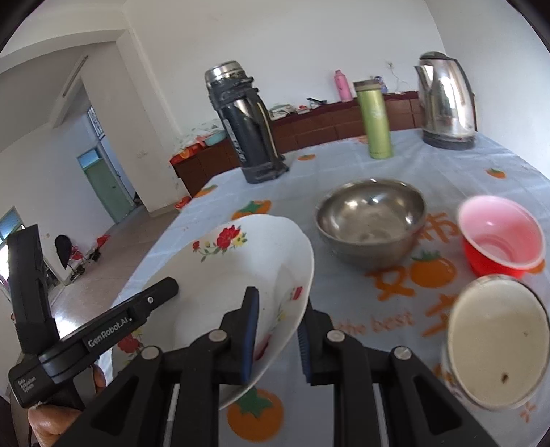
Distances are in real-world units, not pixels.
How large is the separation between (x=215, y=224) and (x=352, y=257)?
0.34 m

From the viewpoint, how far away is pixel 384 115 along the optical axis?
40.8 cm

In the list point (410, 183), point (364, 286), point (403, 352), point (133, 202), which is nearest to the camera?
point (403, 352)

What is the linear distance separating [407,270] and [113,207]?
6.47 metres

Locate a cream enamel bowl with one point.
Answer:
(494,345)

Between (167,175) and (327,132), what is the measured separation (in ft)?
8.27

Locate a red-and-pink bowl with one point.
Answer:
(498, 240)

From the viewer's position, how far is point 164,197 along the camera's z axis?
3461 millimetres

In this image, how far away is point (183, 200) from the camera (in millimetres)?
3041

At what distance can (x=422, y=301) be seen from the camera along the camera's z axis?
168 millimetres

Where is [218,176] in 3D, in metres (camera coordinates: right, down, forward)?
(-0.209, -0.176, 0.803)

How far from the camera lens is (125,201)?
526.0cm

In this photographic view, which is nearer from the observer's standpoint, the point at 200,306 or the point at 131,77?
the point at 200,306

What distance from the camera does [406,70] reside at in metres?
1.67

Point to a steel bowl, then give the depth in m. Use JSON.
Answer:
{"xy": [371, 222], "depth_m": 0.243}

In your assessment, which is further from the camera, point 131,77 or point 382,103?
point 131,77

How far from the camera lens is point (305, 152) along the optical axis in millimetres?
669

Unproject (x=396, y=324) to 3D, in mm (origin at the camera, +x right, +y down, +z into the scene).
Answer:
(110, 89, 163)

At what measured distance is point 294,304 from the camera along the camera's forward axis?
4.03 inches

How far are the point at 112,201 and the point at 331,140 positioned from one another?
5651mm
